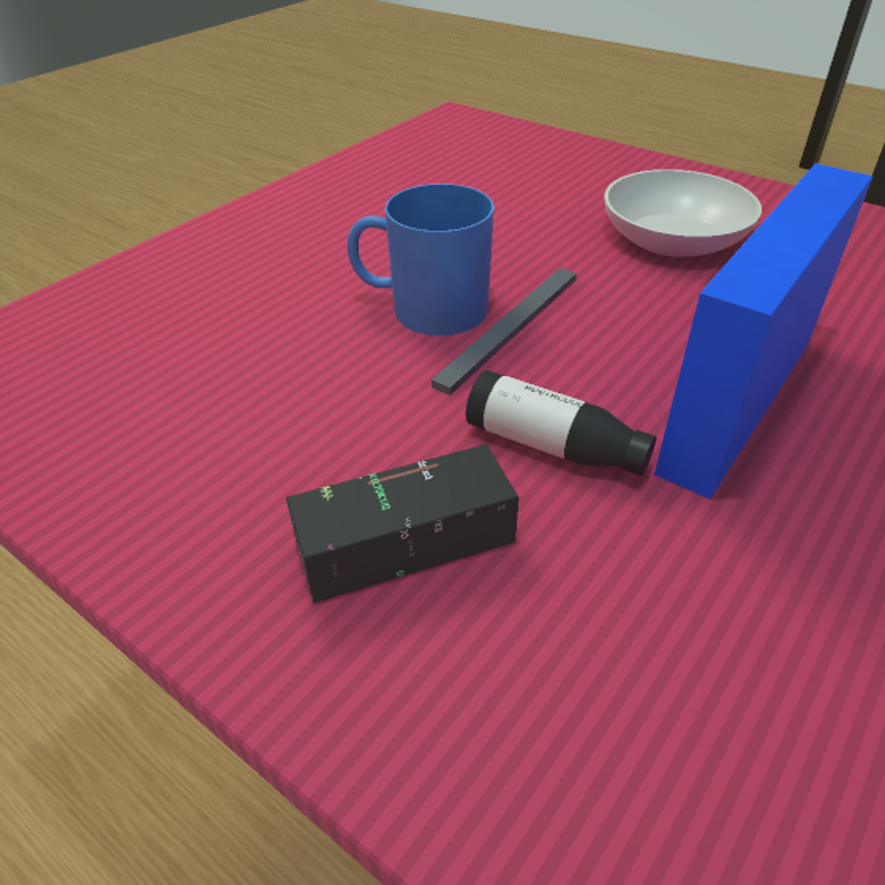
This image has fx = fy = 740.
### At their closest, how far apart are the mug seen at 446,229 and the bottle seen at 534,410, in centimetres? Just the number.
10

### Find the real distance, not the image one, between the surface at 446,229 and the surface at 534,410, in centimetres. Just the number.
25

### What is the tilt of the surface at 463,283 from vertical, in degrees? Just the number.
1

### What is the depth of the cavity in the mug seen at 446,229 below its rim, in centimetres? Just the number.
10

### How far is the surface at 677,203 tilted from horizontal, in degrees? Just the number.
40

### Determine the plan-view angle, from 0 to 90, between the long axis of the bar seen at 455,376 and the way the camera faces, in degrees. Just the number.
36

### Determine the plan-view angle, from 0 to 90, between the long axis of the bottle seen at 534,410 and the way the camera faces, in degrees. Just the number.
59

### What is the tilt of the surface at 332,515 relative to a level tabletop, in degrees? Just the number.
0

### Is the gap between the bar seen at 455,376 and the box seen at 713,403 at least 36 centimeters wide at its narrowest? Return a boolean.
false

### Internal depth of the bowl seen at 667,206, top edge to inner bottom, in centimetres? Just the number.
4

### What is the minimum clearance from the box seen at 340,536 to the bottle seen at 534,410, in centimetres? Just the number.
4

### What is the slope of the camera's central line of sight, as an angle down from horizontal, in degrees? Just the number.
43

